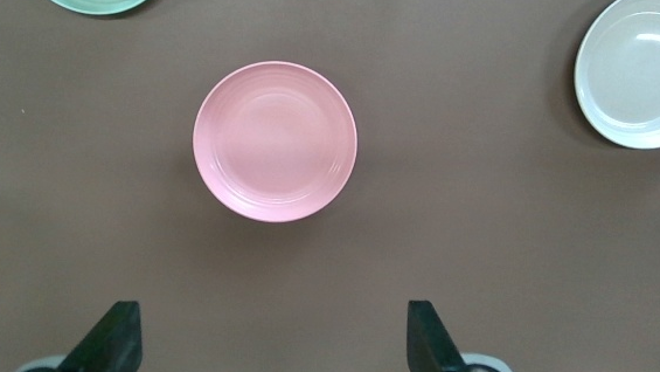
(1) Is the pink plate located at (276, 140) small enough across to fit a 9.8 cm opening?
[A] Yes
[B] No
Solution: B
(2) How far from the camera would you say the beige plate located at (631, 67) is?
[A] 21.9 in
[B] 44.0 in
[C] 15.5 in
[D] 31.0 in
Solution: A
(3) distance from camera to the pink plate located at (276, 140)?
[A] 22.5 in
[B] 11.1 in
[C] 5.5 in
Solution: A
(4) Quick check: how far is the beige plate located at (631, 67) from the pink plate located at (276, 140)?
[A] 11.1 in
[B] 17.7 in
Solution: B
